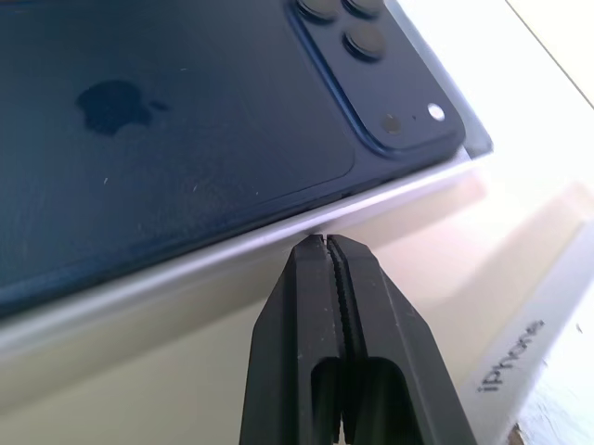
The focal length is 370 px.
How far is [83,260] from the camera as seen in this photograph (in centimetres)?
7.1

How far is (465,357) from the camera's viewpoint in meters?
0.111

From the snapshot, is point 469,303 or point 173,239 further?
point 469,303

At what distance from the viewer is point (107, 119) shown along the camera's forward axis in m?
0.084

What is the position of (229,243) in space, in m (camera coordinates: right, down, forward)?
(-0.014, 0.005, 0.084)

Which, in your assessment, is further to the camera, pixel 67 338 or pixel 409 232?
pixel 409 232

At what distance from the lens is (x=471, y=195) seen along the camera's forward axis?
0.467 feet

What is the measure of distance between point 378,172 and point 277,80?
38 mm

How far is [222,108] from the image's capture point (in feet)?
0.306

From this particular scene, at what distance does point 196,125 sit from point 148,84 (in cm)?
1.6

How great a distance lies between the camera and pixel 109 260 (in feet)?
0.237

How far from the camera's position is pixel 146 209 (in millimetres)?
78

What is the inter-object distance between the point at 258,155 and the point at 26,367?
0.072 meters

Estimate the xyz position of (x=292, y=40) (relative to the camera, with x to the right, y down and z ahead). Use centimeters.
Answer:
(0.0, -5.5, 11.0)

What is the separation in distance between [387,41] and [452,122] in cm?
3.5

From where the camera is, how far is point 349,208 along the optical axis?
97mm

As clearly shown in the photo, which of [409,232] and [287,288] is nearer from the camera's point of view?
[287,288]

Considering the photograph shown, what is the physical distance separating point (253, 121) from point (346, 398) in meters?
0.067

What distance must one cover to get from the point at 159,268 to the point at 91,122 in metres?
0.038

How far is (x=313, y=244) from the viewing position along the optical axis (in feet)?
0.275

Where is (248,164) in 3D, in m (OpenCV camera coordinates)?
(-0.011, -0.014, 0.088)
